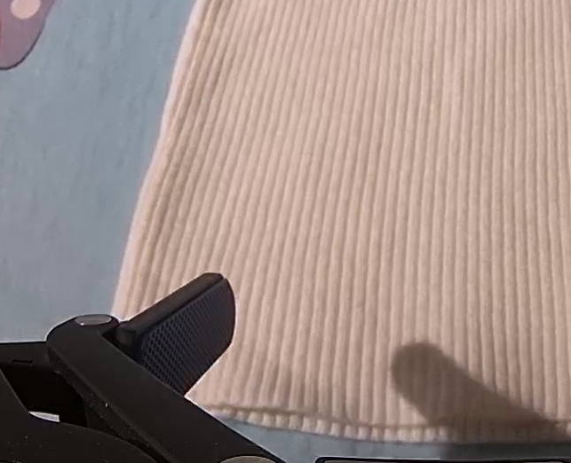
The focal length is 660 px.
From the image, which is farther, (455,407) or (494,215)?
(494,215)

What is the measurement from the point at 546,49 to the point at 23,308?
0.729 ft

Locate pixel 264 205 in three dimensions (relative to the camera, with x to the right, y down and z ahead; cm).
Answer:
(-0.7, -0.9, 22.8)

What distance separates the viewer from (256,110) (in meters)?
0.242

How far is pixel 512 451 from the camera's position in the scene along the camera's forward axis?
18.8 centimetres

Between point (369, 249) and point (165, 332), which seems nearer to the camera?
point (165, 332)

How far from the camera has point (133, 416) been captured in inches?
3.19

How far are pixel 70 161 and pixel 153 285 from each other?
0.064 m

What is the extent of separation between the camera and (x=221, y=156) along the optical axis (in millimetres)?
237

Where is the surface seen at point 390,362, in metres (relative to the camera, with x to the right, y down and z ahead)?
(0.031, 0.041, 0.203)

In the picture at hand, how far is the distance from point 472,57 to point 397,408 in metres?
0.134

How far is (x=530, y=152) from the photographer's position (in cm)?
22.4

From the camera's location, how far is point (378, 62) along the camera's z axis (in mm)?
244

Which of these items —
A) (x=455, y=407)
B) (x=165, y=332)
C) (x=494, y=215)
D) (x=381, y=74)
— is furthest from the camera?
(x=381, y=74)

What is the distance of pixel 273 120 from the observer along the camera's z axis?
9.44 inches

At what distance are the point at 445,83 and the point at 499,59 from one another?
25 mm

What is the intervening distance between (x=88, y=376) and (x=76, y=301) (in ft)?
0.478

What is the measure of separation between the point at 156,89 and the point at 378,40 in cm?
9.0

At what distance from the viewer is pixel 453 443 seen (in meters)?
0.192

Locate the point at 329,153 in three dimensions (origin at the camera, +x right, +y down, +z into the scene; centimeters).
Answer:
(1.6, -2.7, 23.2)

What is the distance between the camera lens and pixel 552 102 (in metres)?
0.230

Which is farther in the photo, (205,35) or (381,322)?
(205,35)

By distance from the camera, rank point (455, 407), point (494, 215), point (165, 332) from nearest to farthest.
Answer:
point (165, 332)
point (455, 407)
point (494, 215)
